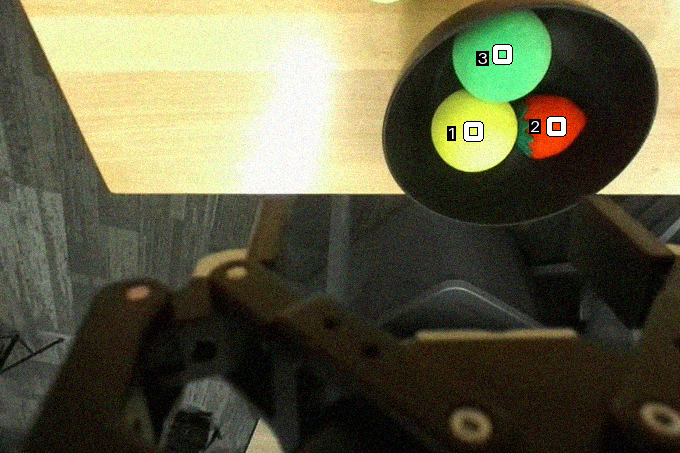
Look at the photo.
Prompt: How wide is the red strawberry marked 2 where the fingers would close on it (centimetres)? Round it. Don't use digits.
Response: Four centimetres.

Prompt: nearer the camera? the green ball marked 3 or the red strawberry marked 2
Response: The green ball.

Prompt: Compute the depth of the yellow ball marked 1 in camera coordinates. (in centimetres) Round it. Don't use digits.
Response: Thirty-four centimetres.

